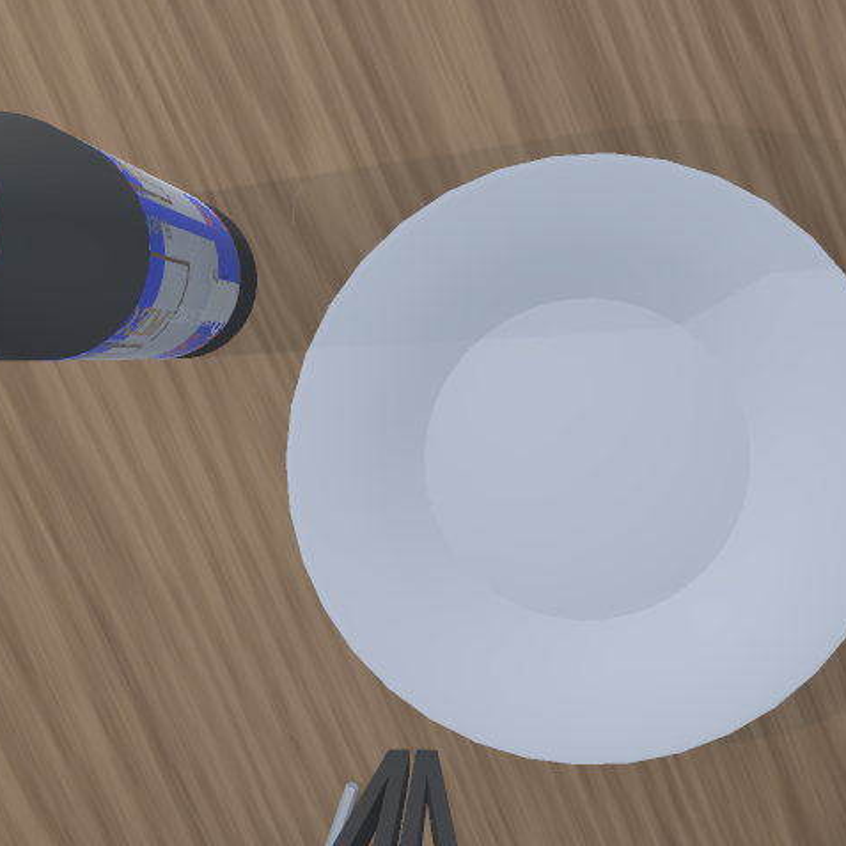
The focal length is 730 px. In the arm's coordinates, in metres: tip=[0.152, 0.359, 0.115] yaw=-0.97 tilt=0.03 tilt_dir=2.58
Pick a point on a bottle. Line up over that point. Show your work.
Bottle: at (68, 250)
Where the gripper would land: (460, 547)
Gap right in the picture ≈ -0.071 m
Gap up in the picture ≈ 0.081 m
Picture right, in the arm's axes = (cos(yaw), sin(yaw)) = (cos(-0.97), sin(-0.97)) = (0.565, -0.825)
Picture up, in the arm's axes = (-sin(yaw), cos(yaw)) = (0.825, 0.565)
Move = gap right * picture right + gap up * picture up = -0.071 * (0.565, -0.825) + 0.081 * (0.825, 0.565) = (0.027, 0.104) m
New position = tip + move = (0.152, 0.359) + (0.027, 0.104) = (0.179, 0.463) m
Length of the move = sqrt(0.027^2 + 0.104^2) = 0.107 m
Already lined up (within 0.02 m)? 0.107 >= 0.02, so no
